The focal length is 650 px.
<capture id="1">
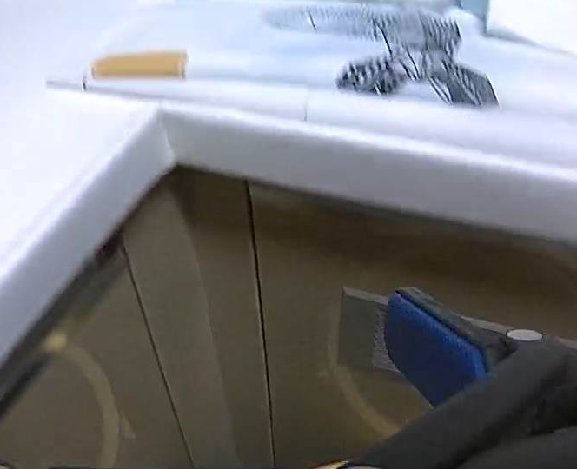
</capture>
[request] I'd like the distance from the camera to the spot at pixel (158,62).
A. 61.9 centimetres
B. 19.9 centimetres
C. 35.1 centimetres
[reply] C.
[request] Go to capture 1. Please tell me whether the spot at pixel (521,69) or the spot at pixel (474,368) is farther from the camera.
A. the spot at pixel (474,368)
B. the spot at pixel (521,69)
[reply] B.
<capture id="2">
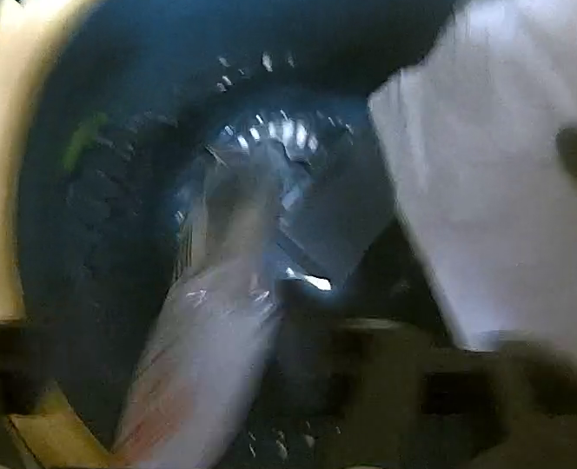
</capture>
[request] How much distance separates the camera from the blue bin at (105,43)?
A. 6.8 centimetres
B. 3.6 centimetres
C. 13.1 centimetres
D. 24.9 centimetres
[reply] D.
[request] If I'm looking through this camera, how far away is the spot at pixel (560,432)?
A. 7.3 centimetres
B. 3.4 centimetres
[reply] A.
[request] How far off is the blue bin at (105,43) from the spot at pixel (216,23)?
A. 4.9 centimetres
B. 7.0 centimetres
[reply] B.
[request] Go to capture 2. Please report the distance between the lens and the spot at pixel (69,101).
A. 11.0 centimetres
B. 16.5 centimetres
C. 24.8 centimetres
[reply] C.
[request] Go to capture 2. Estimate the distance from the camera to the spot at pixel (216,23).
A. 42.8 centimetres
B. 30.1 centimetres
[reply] B.
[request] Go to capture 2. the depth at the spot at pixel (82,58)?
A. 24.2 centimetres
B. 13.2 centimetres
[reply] A.
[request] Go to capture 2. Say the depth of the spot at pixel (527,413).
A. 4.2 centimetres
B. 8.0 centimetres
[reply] B.
